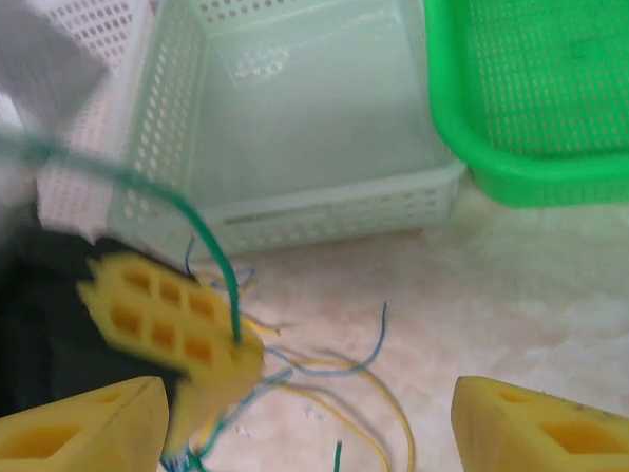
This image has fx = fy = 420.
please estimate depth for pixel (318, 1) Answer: 0.476 m
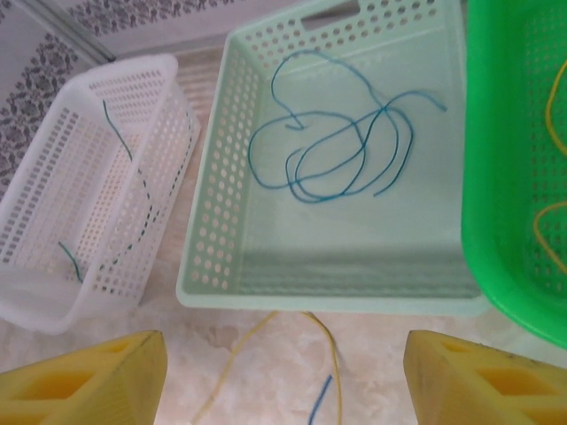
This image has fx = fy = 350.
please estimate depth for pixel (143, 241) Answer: 0.421 m
